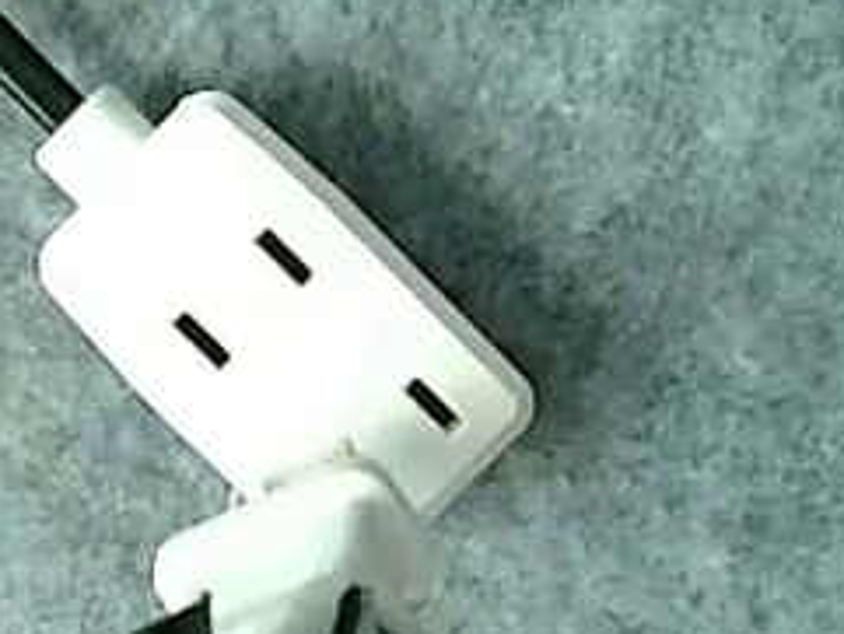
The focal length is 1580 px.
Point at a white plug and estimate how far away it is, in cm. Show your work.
Position in the image: (222, 274)
Edges: (67, 121), (446, 500)
Span in pixels = sqrt((446 - 67)^2 + (500 - 121)^2) = 536 px
Physical span ≈ 5.6 cm
Depth = focal length * physical span / span in pixels = 1580 * 5.6 / 536 = 16.5 cm
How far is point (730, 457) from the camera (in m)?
0.183
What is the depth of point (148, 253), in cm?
16.2
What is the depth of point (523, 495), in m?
0.188
